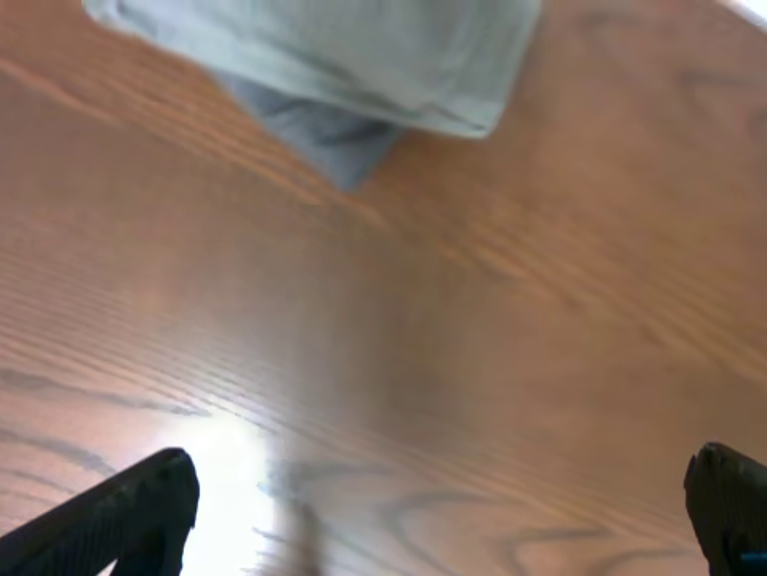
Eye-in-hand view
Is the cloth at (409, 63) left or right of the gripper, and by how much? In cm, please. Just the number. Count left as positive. 2.4
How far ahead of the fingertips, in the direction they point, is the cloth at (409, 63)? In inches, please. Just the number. 13.2
